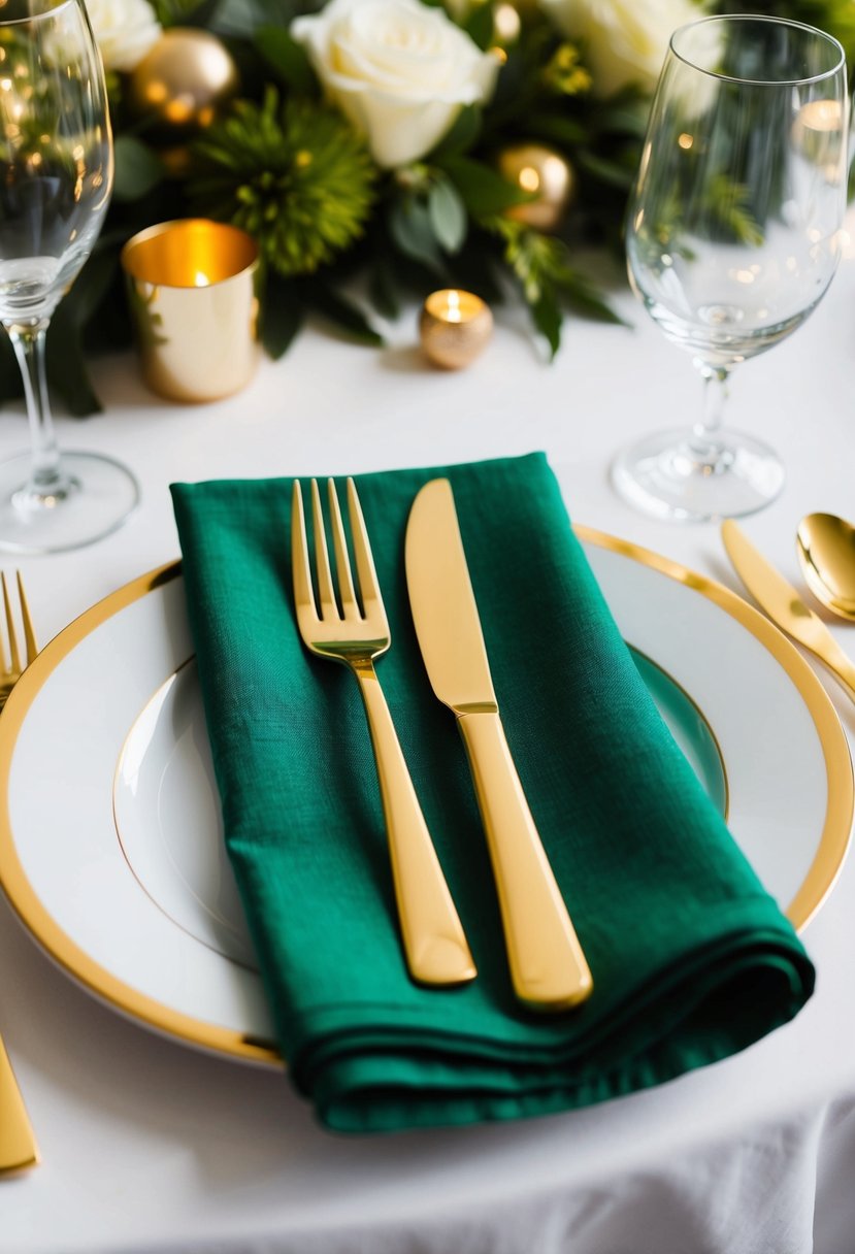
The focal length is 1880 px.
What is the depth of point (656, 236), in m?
0.73
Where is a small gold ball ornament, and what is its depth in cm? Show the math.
Pixel: (184, 83)
Edges: (149, 132), (216, 36)
Span in pixels = √((216 − 149)² + (132 − 36)²) = 117 px
True span ≈ 5.4 cm
Distance from the camera = focal length × true span ÷ span in pixels = 1880 × 5.4 ÷ 117 = 86.8 cm
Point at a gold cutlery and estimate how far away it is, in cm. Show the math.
Pixel: (488, 758)
Edges: (420, 491), (559, 1005)
Span in pixels = √((559 − 420)² + (1005 − 491)²) = 532 px
True span ≈ 16.4 cm
Distance from the camera = focal length × true span ÷ span in pixels = 1880 × 16.4 ÷ 532 = 58.0 cm
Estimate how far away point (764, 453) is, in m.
0.80
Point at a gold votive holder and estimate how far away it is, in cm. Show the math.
Pixel: (195, 307)
Edges: (185, 219), (203, 400)
Span in pixels = √((203 − 185)² + (400 − 219)²) = 182 px
True span ≈ 7.9 cm
Distance from the camera = focal length × true span ÷ span in pixels = 1880 × 7.9 ÷ 182 = 81.6 cm
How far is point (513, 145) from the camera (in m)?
0.93
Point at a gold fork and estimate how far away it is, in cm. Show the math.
Pixel: (393, 772)
Edges: (314, 480), (449, 983)
Span in pixels = √((449 − 314)² + (983 − 480)²) = 521 px
True span ≈ 15.9 cm
Distance from the camera = focal length × true span ÷ span in pixels = 1880 × 15.9 ÷ 521 = 57.4 cm
